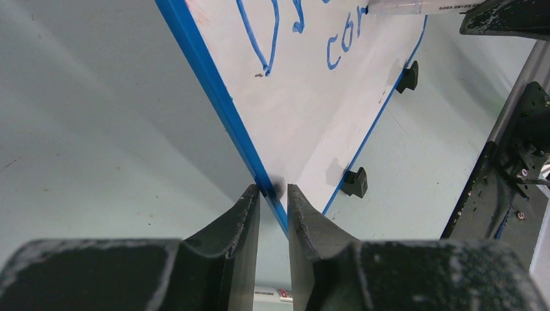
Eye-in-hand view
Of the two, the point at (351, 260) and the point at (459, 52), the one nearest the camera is the point at (351, 260).
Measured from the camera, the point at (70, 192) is eighteen centimetres away.
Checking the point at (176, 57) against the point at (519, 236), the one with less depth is the point at (176, 57).
